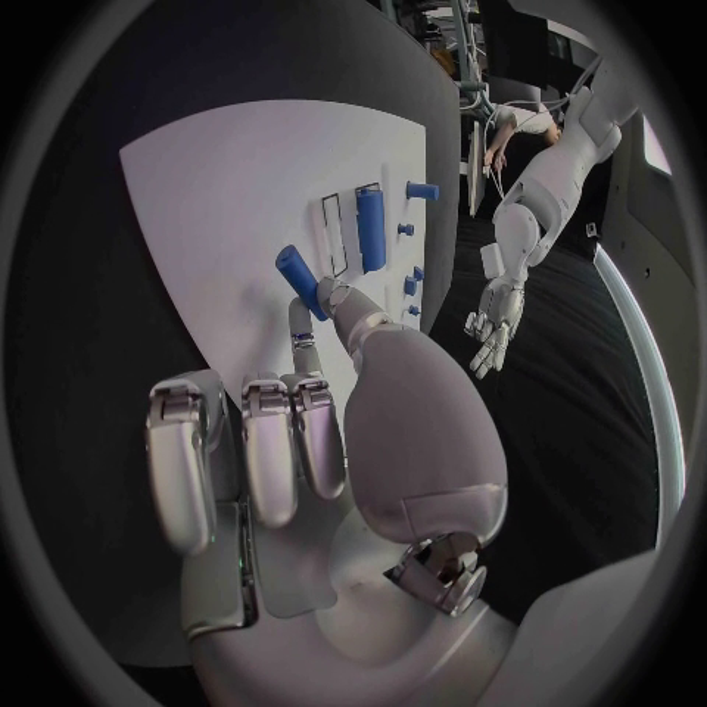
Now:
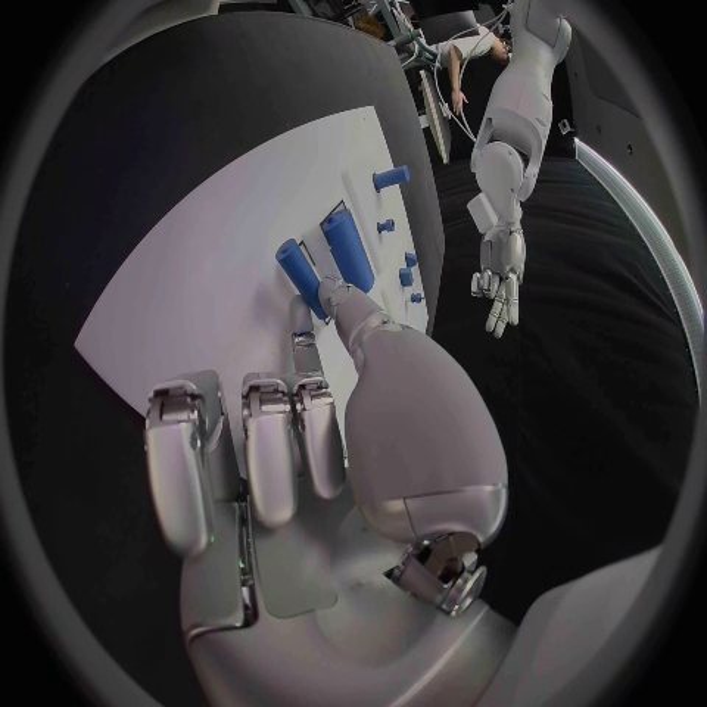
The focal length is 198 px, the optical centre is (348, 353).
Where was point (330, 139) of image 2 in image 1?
[382, 131]
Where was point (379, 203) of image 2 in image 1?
[405, 209]
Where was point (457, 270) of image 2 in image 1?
[454, 312]
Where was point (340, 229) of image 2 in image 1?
[371, 201]
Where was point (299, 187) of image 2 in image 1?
[346, 154]
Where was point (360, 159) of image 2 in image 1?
[400, 163]
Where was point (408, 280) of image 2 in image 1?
[411, 289]
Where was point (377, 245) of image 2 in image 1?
[394, 243]
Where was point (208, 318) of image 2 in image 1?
[238, 209]
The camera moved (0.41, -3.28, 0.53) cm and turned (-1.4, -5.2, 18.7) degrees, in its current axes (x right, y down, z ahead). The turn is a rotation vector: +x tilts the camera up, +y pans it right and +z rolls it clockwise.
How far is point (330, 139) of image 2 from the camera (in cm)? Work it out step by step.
Match in image 1: (382, 131)
Lens distortion: too large to triangulate
Depth by eye ≈ 15.6 cm
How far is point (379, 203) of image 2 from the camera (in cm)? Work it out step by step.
Match in image 1: (405, 209)
Lens distortion: too large to triangulate
Depth by eye ≈ 22.7 cm
